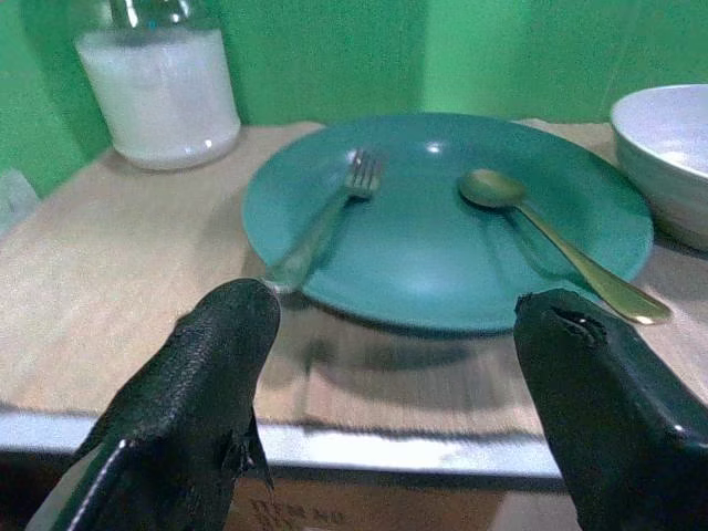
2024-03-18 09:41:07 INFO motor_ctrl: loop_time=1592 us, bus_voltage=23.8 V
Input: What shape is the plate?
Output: The plate is round.
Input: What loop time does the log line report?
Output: The log line reports a loop time of 1592 us.
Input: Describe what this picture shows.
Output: Two black gripper fingers reach toward a teal plate holding a fork and a spoon, with a white bowl to the right and a glass container of white contents to the left, in front of a green backdrop.
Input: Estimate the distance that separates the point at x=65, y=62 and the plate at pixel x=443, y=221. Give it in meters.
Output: 0.331
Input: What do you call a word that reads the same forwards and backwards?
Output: It is called a palindrome.
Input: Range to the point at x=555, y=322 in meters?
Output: 0.082
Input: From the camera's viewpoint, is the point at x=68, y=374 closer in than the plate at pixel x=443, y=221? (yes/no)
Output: Yes.
